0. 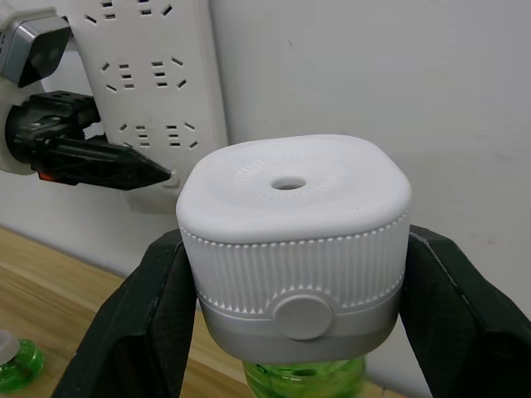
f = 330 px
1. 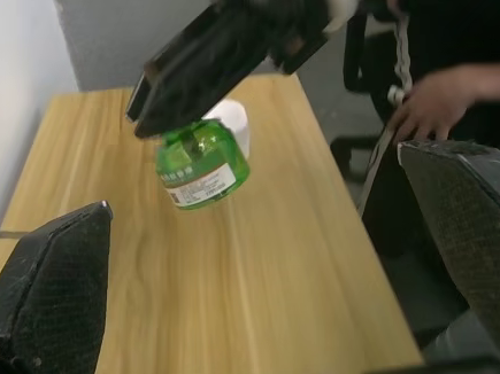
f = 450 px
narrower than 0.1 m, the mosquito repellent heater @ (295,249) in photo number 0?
yes
